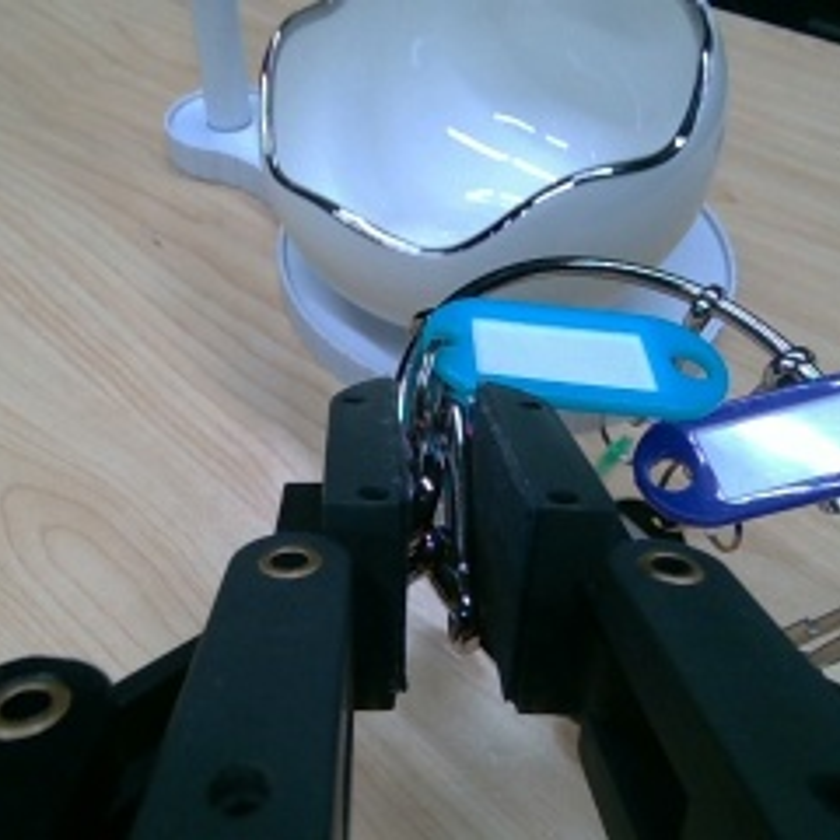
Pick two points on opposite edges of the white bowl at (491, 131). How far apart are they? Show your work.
Actual size ≈ 12.3 cm
Edges: (264, 161), (712, 161)
Size in the image = 712 - 264 = 448 px
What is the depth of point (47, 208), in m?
0.327
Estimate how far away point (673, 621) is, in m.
0.062
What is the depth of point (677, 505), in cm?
11.6
